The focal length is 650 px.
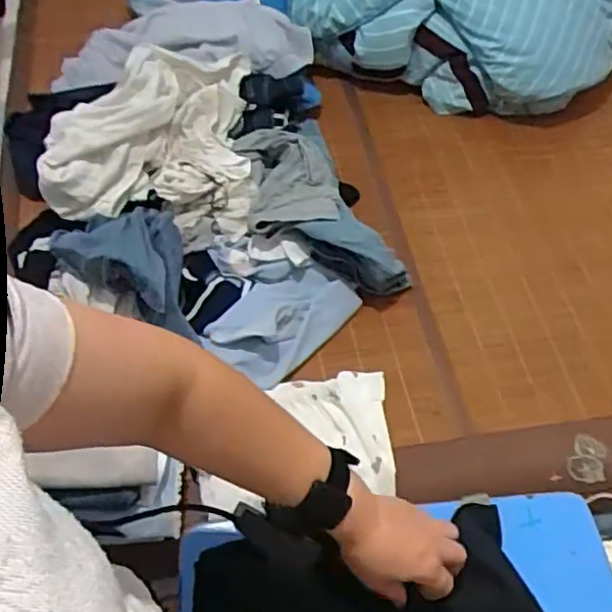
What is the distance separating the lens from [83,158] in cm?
106.4

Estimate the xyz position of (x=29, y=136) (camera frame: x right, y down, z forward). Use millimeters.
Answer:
(-504, -309, 1186)

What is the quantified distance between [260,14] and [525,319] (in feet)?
2.651

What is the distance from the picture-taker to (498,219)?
131.4 centimetres

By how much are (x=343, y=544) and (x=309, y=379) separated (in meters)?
0.542

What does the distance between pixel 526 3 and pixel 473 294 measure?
616 millimetres

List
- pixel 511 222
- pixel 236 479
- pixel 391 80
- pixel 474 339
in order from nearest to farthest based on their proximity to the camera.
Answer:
pixel 236 479
pixel 474 339
pixel 511 222
pixel 391 80

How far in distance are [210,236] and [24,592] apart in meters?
0.906

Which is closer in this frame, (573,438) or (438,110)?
(573,438)

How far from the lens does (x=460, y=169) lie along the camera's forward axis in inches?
54.52

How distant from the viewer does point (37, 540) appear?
239 millimetres

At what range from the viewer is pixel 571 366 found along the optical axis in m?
1.111

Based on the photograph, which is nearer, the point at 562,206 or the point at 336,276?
the point at 336,276

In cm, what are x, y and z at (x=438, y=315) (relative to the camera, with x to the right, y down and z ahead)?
(23.5, 1.7, 115.9)

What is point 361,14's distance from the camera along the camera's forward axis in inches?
52.87

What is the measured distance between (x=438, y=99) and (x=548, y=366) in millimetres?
659

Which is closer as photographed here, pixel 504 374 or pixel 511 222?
pixel 504 374

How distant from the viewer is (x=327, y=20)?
1316 millimetres

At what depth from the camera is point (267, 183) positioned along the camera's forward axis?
3.822ft

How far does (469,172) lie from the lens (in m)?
1.380

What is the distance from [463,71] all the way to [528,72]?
13.3 centimetres

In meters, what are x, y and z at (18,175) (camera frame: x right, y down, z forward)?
(-0.533, -0.242, 1.210)

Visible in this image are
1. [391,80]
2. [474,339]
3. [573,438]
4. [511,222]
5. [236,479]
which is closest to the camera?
[236,479]
